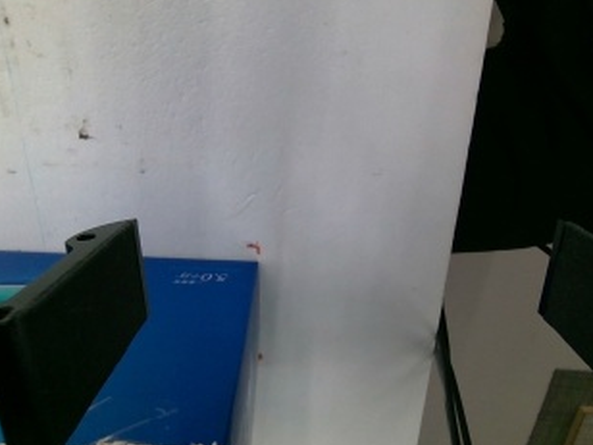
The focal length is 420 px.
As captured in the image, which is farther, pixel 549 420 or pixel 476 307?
pixel 549 420

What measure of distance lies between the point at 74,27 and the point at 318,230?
199 mm

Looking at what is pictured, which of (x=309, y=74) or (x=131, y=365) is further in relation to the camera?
(x=309, y=74)

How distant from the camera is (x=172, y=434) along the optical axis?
0.161 metres

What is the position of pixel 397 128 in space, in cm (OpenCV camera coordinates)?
(6.8, -6.3, 27.7)

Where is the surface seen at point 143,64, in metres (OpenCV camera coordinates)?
(-0.095, -0.098, 0.262)

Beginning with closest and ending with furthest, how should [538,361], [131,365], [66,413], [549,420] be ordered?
1. [66,413]
2. [131,365]
3. [538,361]
4. [549,420]

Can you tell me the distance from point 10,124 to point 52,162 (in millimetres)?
33

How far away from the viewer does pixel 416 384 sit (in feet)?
1.137

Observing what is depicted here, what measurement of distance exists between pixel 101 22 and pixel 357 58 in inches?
6.18

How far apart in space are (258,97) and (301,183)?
6.3 centimetres

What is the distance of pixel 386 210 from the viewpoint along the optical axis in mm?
296

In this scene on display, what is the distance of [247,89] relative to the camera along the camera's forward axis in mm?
268

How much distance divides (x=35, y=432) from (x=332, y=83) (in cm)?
24.6

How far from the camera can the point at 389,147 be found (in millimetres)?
281

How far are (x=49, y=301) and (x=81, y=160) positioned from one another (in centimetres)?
24.6

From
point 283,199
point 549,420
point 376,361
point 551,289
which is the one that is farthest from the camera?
point 549,420

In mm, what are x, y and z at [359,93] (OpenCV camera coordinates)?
(41, -83, 270)

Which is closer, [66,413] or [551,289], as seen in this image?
[66,413]

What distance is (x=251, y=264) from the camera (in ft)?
0.990

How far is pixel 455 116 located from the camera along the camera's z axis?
275 millimetres

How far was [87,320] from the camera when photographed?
0.074m

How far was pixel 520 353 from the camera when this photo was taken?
1219 mm
